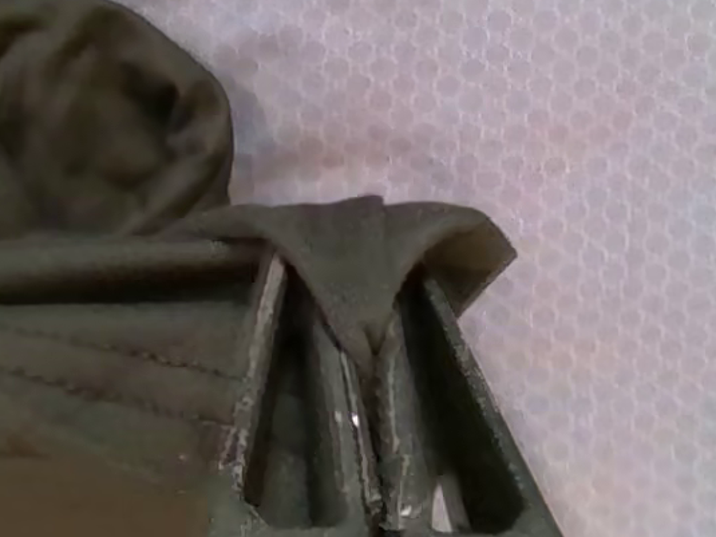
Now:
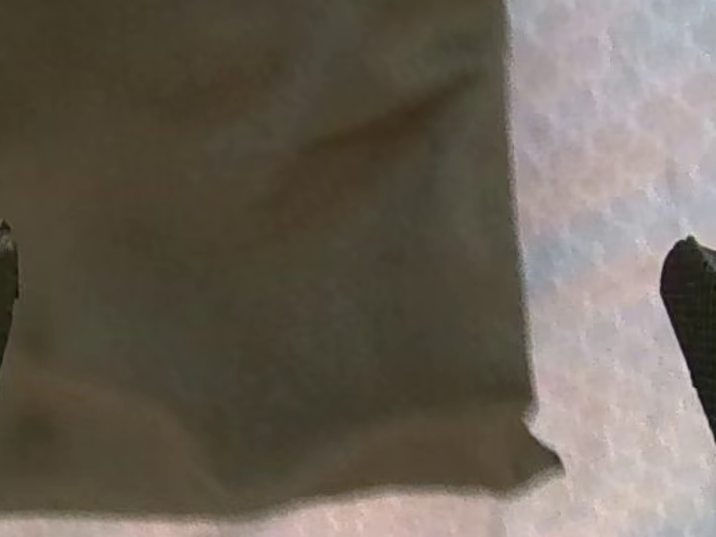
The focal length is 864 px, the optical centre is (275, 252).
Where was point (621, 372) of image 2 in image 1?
out of view
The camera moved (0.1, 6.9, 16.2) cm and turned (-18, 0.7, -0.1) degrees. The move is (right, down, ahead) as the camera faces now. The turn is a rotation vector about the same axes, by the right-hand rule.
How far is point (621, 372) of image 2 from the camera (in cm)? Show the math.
In image 1: out of view, so can't triangulate
Depth by eye ≈ 16.5 cm
